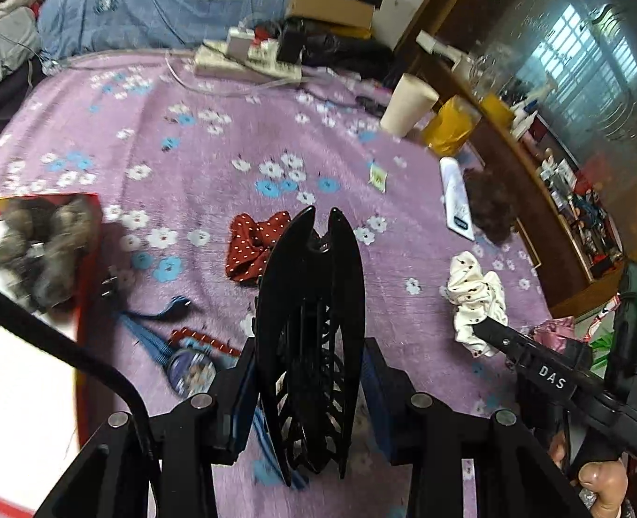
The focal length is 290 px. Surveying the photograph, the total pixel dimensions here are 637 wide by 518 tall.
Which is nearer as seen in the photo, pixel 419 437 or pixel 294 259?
pixel 419 437

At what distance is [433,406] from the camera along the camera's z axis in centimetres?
7.3

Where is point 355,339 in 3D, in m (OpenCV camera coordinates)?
(0.015, 0.032, 0.111)

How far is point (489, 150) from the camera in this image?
67.3 cm

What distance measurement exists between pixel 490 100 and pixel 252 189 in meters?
0.758

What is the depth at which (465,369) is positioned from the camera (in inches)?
11.13

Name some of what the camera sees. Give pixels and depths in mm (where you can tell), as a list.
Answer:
- red-rimmed white box [0, 356]
- round charm [188, 366]: 177 mm
- grey fluffy scrunchie [45, 248]
- purple floral bedspread [202, 145]: 306 mm
- red dotted scrunchie [254, 243]: 235 mm

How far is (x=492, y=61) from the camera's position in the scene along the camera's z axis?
62.2 cm

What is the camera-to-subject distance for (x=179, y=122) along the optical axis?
0.312 metres

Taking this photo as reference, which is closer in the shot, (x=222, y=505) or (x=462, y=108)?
(x=222, y=505)

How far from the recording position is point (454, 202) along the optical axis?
0.417 m

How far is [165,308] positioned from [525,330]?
1.578ft

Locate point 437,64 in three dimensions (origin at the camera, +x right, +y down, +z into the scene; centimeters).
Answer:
(46.4, -75.8, 86.5)

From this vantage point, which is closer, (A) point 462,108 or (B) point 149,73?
(B) point 149,73

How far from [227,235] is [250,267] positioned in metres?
0.051

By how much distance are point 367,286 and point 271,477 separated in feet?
0.654

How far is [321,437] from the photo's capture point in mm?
110

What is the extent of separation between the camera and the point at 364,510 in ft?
0.564
